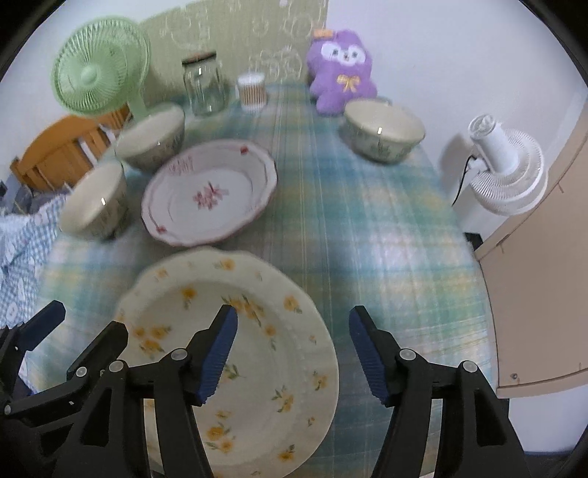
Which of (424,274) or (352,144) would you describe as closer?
(424,274)

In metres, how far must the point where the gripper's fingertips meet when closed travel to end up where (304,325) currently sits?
0.04

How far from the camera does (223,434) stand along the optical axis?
0.14 m

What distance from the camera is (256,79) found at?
34.0cm

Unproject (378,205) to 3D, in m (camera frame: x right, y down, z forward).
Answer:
(0.111, -0.059, 0.274)

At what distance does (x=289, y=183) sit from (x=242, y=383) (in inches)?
9.51

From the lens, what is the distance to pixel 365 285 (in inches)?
8.78

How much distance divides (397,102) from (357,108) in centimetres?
31.2

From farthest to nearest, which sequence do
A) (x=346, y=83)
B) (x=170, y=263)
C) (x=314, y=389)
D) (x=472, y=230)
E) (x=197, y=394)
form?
(x=472, y=230) > (x=346, y=83) > (x=170, y=263) > (x=314, y=389) > (x=197, y=394)

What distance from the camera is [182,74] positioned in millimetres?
394

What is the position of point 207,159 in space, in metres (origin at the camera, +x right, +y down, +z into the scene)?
(-0.123, -0.133, 0.293)

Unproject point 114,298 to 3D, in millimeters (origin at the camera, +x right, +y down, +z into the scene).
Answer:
(-220, 57, 211)

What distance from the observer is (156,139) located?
1.008 feet

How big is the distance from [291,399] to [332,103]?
1.500 feet

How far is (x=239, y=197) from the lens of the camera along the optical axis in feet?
0.89

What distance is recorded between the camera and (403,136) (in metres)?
0.29

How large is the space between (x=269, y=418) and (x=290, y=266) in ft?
0.50

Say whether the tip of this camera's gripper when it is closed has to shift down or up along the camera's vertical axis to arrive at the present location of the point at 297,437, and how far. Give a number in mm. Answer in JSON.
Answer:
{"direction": "down", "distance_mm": 100}

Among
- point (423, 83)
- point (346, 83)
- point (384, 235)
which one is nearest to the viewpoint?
point (384, 235)

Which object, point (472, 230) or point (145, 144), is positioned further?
point (472, 230)

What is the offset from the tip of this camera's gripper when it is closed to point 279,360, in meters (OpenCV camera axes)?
(-0.012, 0.053, 0.044)

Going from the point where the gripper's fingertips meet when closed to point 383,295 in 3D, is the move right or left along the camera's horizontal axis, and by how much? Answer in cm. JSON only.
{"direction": "right", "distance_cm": 9.3}

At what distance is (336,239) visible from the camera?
0.25m

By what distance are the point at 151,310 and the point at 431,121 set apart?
77.0cm

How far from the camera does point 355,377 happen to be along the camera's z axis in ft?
0.59

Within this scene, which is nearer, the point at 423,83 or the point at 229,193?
the point at 229,193

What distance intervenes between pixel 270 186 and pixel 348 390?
22.3 cm
